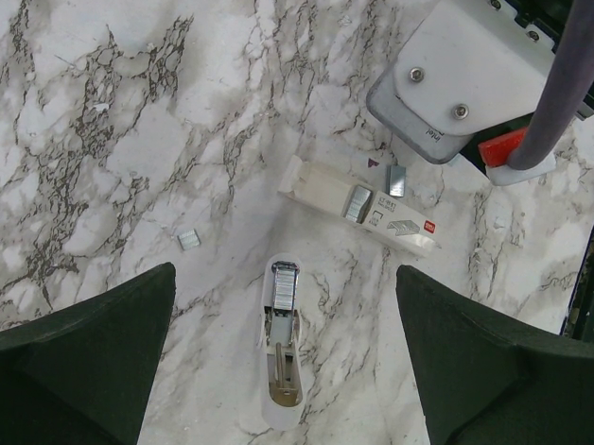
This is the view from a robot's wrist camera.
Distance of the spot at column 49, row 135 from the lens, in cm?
24.6
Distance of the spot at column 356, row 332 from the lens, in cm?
27.4
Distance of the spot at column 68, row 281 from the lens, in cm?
24.0
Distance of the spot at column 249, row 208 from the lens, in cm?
26.7
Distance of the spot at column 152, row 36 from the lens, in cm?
26.5
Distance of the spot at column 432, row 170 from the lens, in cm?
29.8
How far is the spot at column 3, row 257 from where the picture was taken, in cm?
23.4
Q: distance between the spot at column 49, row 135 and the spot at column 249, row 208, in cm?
13.9
